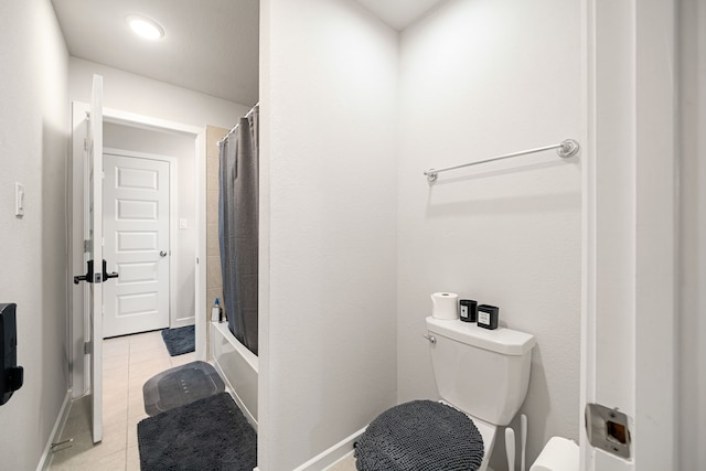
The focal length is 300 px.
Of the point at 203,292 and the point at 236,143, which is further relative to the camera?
the point at 203,292

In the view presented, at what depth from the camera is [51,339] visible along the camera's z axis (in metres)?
1.61

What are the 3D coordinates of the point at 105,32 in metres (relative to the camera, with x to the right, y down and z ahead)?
(-1.56, -1.28, 1.87)

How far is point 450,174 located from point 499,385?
95cm

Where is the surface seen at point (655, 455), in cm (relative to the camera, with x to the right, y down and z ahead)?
(34, 25, 33)

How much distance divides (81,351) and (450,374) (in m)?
2.55

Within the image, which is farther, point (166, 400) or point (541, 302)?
point (166, 400)

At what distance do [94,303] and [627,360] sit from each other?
210 cm

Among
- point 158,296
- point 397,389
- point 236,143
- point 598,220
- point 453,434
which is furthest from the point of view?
point 158,296

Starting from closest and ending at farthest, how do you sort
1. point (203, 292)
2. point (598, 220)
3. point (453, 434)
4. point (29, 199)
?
point (598, 220) → point (453, 434) → point (29, 199) → point (203, 292)

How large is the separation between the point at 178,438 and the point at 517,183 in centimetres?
218

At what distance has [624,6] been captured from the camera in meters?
0.35

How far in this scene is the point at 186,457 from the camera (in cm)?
150

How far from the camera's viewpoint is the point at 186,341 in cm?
311

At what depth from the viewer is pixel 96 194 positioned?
5.11 ft

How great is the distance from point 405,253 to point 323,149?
0.73 meters

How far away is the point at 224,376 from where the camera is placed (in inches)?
88.7

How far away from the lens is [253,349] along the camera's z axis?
1858mm

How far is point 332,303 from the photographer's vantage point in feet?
4.71

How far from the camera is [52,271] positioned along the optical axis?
164 centimetres

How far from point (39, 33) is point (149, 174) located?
223 centimetres

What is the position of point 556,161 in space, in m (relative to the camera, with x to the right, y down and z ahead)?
(0.79, -0.29, 1.15)
